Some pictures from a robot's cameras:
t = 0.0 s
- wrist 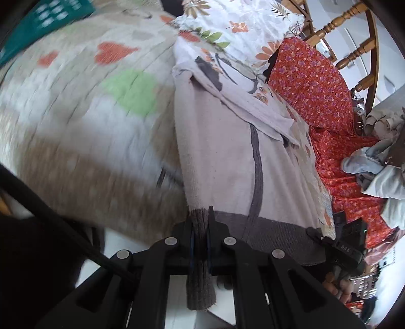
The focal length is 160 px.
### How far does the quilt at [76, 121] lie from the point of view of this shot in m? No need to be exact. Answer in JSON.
{"estimate_m": 0.13}

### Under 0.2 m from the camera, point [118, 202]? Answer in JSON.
{"estimate": true}

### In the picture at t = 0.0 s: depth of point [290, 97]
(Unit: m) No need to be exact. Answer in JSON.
{"estimate_m": 0.66}

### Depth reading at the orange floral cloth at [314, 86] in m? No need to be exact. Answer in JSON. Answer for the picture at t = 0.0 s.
{"estimate_m": 0.55}

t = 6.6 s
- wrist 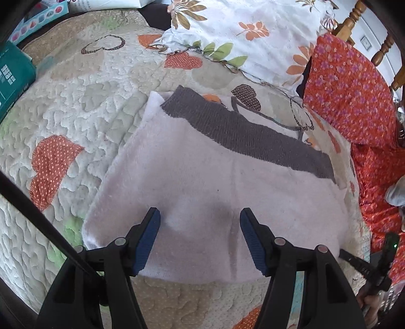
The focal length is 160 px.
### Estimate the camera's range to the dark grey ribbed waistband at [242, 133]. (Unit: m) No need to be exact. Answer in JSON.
{"estimate_m": 0.23}

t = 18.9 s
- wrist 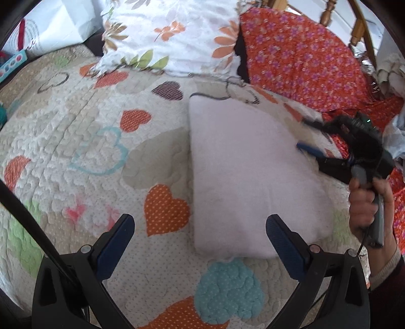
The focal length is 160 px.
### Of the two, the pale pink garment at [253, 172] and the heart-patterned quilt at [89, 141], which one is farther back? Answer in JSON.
{"estimate": "heart-patterned quilt"}

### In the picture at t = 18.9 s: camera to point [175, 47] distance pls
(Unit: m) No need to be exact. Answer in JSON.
{"estimate_m": 0.30}

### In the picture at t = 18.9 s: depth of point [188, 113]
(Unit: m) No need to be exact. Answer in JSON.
{"estimate_m": 0.28}

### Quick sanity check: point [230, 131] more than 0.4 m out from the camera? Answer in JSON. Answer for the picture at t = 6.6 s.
{"estimate": false}

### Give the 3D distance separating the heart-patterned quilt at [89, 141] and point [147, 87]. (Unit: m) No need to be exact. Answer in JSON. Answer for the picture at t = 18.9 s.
{"estimate_m": 0.18}

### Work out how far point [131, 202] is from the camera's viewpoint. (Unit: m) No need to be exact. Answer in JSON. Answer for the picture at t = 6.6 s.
{"estimate_m": 0.13}

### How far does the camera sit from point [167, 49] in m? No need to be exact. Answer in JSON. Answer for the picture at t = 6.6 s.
{"estimate_m": 0.26}

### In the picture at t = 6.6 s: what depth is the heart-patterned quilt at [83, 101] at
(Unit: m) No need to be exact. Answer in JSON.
{"estimate_m": 0.16}

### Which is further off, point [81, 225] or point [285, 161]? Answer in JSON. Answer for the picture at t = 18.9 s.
{"estimate": "point [285, 161]"}

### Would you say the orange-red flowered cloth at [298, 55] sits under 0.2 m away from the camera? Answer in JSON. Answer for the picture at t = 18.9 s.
{"estimate": false}

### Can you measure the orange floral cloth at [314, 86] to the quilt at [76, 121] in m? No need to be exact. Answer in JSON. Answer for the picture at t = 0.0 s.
{"estimate_m": 0.92}

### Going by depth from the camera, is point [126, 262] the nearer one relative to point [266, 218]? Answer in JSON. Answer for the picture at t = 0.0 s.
{"estimate": true}

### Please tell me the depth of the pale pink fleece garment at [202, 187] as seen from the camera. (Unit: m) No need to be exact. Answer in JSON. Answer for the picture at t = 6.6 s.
{"estimate_m": 0.16}

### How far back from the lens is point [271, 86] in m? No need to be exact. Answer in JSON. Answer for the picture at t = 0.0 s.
{"estimate_m": 0.65}

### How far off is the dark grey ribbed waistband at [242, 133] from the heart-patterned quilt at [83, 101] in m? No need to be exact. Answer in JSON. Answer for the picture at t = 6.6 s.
{"estimate_m": 0.25}

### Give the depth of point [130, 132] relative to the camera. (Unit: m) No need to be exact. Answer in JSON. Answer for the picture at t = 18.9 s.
{"estimate_m": 0.23}

